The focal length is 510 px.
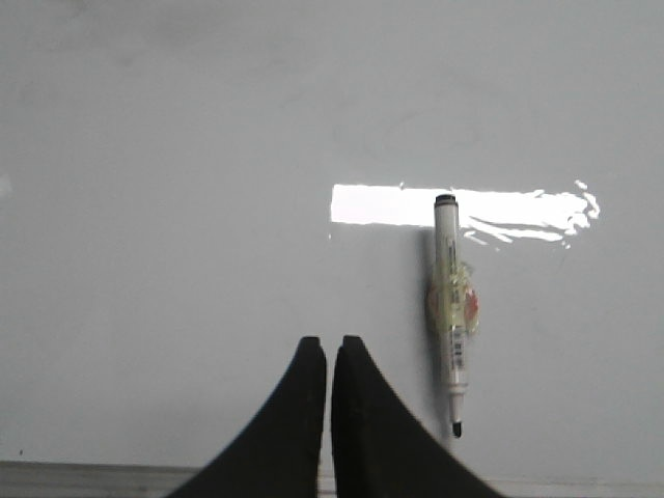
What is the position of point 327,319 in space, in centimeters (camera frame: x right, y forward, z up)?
(-0.3, 31.3, -5.6)

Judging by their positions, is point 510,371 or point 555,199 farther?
point 555,199

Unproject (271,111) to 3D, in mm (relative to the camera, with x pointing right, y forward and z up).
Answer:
(-45, 371, 85)

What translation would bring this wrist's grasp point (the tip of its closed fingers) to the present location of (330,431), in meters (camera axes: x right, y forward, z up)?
(0.000, -0.011, -0.009)

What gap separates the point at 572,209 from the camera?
0.357 meters

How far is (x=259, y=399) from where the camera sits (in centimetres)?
29.2

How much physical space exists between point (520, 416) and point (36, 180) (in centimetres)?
33.4

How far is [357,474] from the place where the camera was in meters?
0.072

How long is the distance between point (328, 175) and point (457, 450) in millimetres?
188

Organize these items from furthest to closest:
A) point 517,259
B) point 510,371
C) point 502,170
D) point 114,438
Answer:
point 502,170 > point 517,259 > point 510,371 > point 114,438

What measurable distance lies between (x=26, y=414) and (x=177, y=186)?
6.15 inches

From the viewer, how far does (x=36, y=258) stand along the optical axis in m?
0.314

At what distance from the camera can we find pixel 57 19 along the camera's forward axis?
1.283 ft

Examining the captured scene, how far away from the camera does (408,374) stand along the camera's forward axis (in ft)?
0.998

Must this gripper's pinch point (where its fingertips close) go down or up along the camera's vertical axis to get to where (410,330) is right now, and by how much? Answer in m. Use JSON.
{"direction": "down", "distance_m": 0.030}

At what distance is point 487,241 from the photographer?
0.343 meters

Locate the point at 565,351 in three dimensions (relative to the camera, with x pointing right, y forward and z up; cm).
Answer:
(14.4, 31.8, -7.6)

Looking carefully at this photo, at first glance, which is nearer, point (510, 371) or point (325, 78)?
point (510, 371)

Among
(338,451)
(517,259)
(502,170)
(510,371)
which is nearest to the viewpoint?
(338,451)

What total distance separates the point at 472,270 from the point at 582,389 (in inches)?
3.71

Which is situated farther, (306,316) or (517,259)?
(517,259)

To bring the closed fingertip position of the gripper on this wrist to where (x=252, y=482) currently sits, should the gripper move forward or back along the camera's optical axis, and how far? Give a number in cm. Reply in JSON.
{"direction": "back", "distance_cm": 5.3}

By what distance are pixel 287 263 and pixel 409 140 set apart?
0.128 meters

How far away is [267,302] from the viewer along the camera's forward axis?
12.37 inches

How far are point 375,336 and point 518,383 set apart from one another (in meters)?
0.089

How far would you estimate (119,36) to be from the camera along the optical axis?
389mm

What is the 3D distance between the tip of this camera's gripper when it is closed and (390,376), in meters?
0.197
